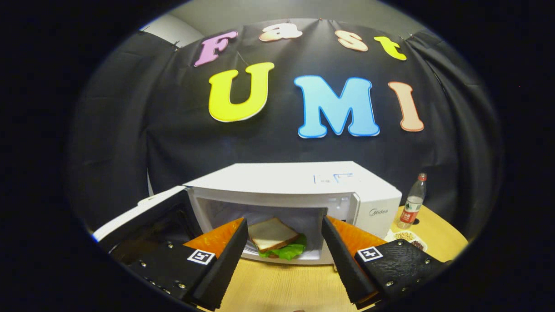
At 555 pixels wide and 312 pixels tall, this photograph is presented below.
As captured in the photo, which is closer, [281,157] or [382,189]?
[382,189]

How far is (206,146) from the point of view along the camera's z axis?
0.59m

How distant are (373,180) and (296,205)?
0.530 feet

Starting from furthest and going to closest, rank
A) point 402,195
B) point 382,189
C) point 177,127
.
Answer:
point 177,127 > point 402,195 > point 382,189

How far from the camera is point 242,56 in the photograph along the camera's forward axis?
1.852ft

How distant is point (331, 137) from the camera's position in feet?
1.69

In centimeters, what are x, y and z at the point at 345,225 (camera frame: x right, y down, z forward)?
(6.4, 7.5, 11.4)

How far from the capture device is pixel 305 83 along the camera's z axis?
52.5cm

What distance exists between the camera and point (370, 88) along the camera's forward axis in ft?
1.57

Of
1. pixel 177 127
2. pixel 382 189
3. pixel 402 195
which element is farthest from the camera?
pixel 177 127

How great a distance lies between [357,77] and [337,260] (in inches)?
27.98

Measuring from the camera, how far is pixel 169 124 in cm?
62.9

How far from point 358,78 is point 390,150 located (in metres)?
0.38

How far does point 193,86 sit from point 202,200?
0.69m

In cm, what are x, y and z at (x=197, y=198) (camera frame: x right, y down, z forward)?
(-16.1, 9.5, 24.8)

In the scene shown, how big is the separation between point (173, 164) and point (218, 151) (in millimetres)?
314

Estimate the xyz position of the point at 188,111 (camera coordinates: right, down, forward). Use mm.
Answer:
(-447, -255, 605)

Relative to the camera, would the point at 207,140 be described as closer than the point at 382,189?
No

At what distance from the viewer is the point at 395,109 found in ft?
1.51

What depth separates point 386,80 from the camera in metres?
0.46

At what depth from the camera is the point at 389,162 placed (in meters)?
0.47

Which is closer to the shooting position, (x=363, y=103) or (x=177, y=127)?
(x=363, y=103)

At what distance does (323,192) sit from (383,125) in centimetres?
50.7
